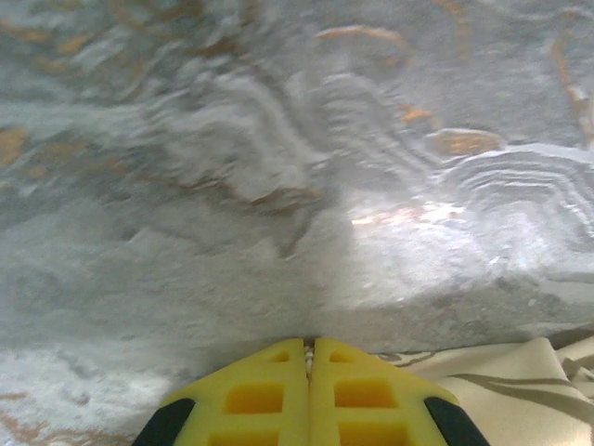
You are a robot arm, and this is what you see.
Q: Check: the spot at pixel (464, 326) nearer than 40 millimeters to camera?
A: nope
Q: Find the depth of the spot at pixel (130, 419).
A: 95 millimeters
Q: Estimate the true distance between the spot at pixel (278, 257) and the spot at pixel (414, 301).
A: 38 millimeters
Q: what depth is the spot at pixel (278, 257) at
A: 78 millimeters
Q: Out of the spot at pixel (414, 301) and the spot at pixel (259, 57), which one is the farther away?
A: the spot at pixel (414, 301)
